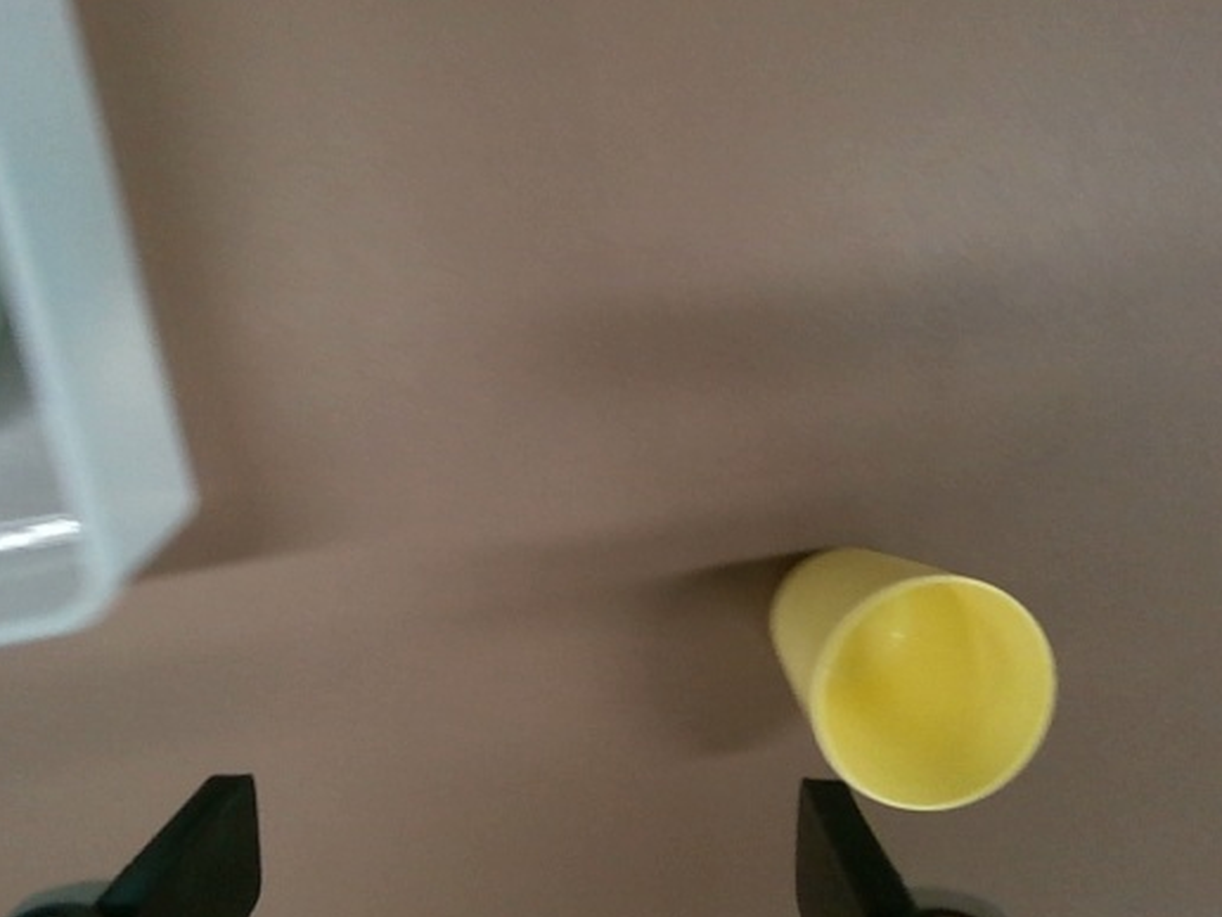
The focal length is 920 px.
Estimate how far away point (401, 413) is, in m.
0.33
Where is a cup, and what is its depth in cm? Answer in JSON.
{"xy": [922, 676], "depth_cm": 33.4}
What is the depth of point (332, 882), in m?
0.36
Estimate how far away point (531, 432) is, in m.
0.34
